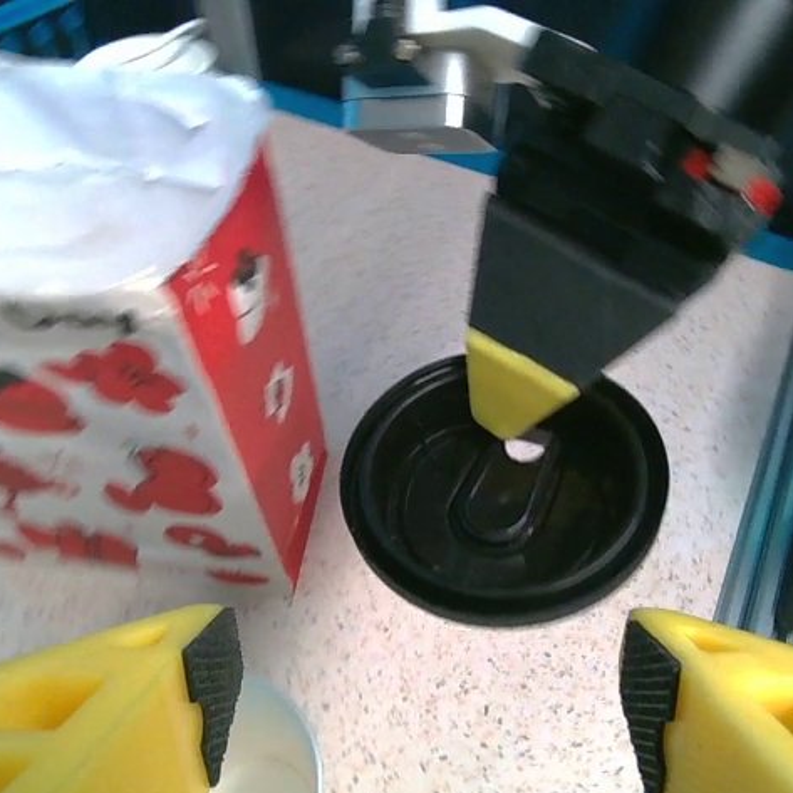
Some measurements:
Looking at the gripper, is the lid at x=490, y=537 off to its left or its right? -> Right, judging by the image.
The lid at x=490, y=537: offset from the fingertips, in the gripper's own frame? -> The gripper should go 1.8 centimetres right, 4.9 centimetres down and 8.4 centimetres forward.
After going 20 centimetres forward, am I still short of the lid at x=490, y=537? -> no
